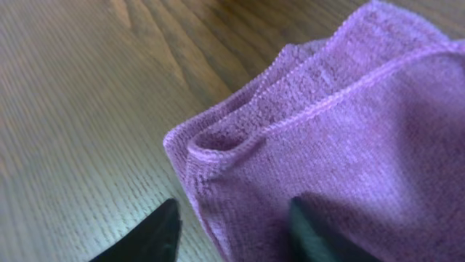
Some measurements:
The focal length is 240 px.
What's the along-axis gap between the gripper tips and the purple cloth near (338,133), in centimetres? Answer in JSON. -> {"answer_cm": 2.5}
Whether the purple cloth is to the gripper's right. Answer in JSON. -> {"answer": true}
Looking at the wrist camera feed, what's the up/down separation between the purple cloth and the gripper's pointing line, in centimetres? Answer in JSON. Use signs: + is up. -> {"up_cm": 2.5}
